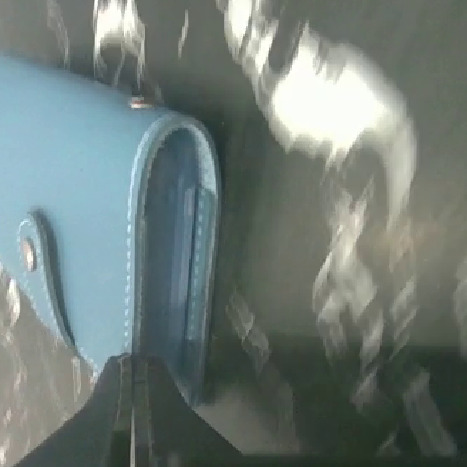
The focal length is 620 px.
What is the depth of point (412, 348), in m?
0.096
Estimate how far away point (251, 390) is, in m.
0.136
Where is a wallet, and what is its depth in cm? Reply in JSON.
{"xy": [100, 171], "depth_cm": 13.3}
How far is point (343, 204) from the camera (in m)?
0.102
